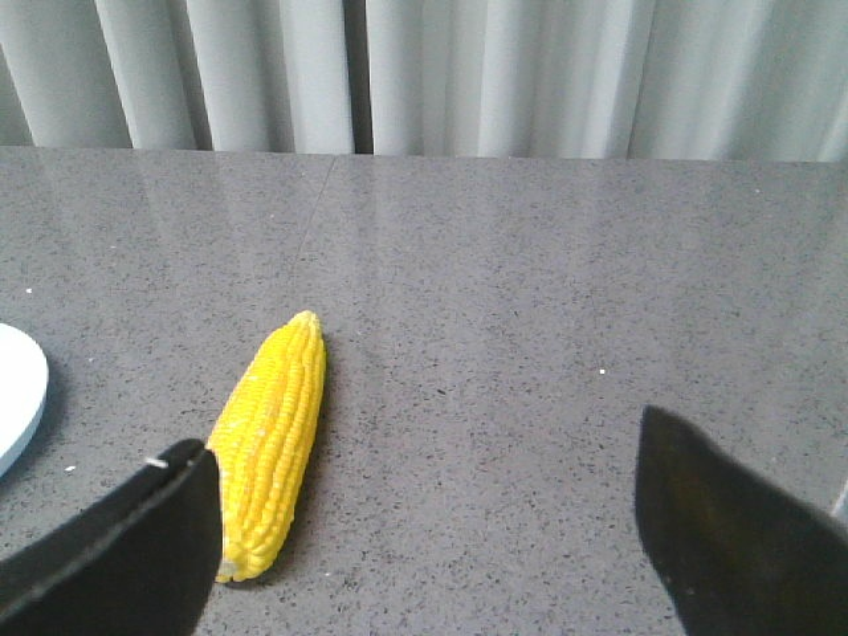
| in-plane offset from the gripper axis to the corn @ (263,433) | 8.1 centimeters left, then 10.2 centimeters down |
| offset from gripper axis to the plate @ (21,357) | 25.3 centimeters left, then 10.5 centimeters down |
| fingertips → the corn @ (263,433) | 22.1 centimeters |
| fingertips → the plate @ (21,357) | 38.7 centimeters |
